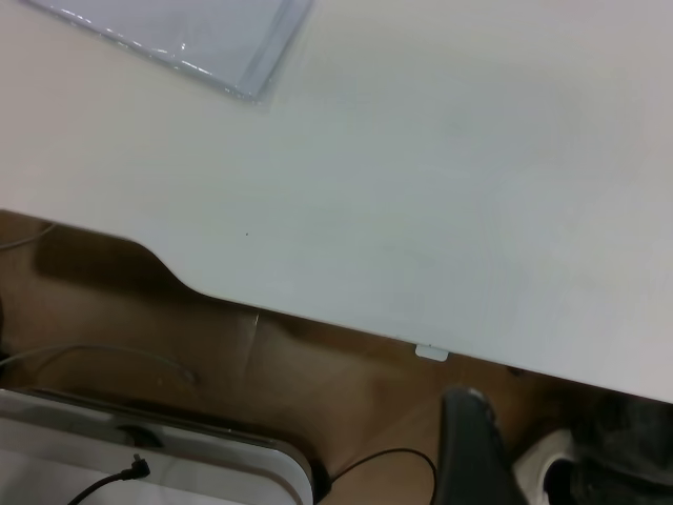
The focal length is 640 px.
The depth of point 297,221 is 43.5cm.
The camera depth at point 39,281 is 109.5cm.
The vector from point 39,281 to point 114,20 has a length of 76.3cm.
The camera is separated from point 164,38 by 44.5cm.
Relative to point 388,210, point 183,396 is further back by 66.3cm.
